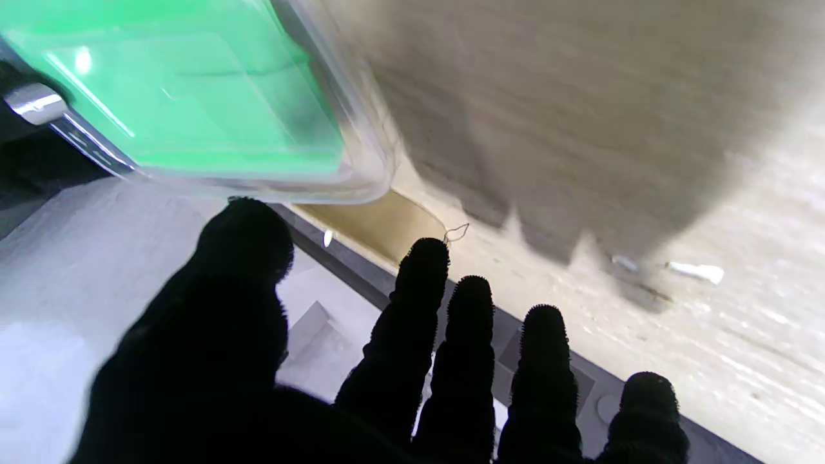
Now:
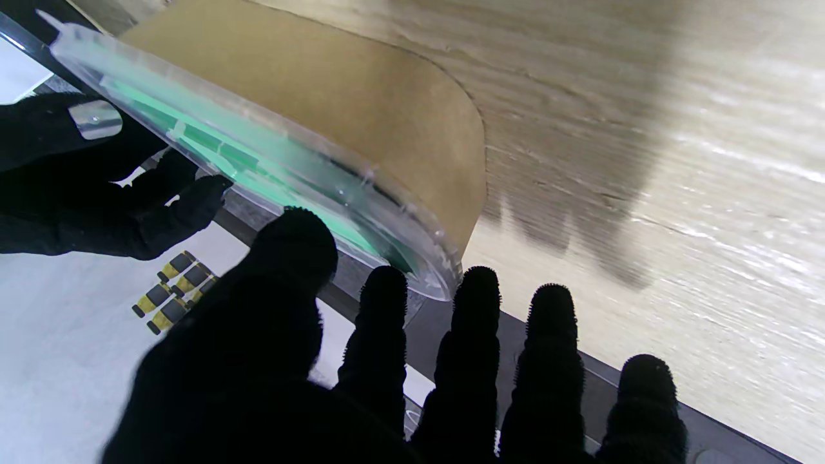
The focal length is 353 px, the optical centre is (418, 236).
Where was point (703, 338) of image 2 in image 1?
hidden
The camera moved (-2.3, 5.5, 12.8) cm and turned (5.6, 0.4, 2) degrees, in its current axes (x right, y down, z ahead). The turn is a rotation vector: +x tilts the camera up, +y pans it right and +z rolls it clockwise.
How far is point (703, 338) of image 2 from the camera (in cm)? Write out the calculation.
Match in image 1: hidden, so can't triangulate
Depth by eye ≈ 16.1 cm
